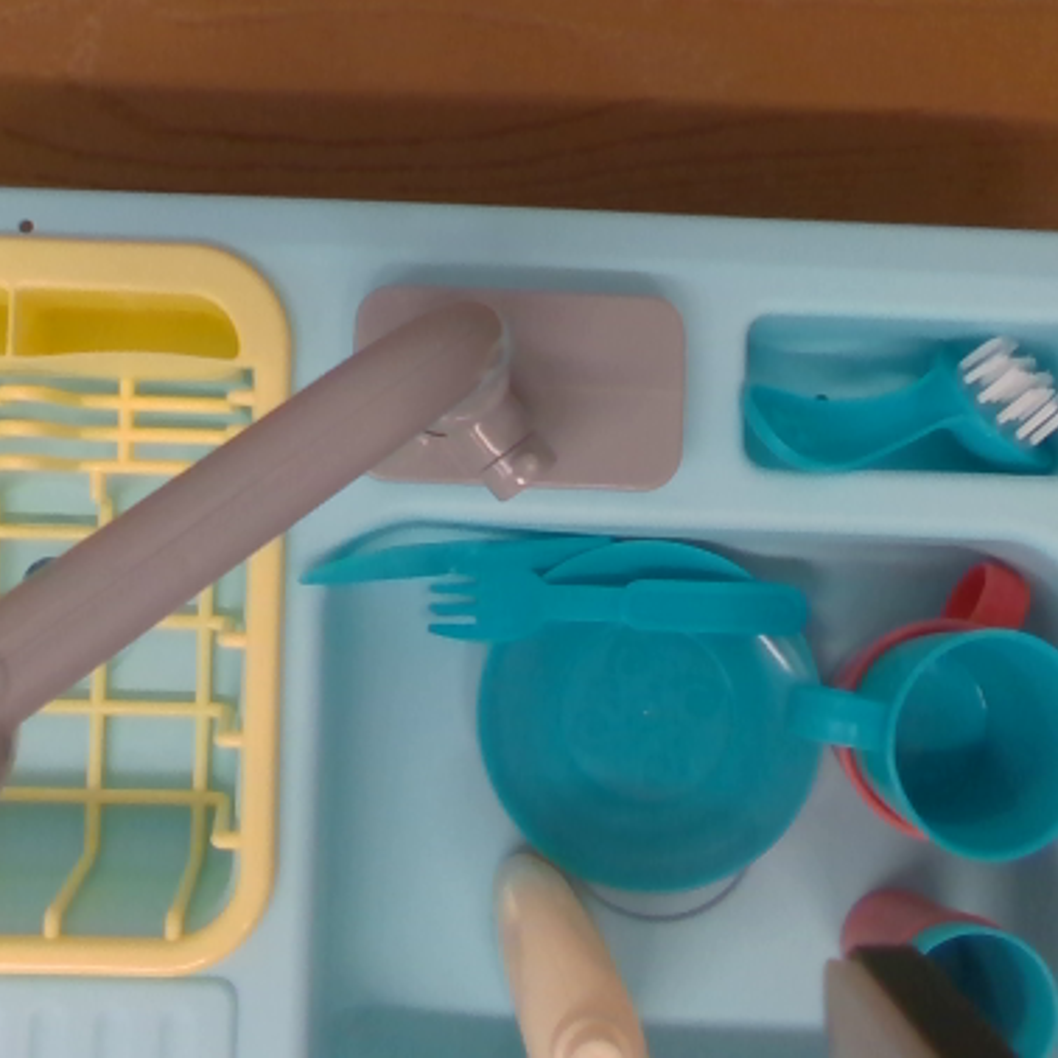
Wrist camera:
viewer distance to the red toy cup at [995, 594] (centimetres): 46.4
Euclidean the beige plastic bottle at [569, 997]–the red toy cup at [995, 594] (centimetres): 16.2
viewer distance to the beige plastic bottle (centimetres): 40.0
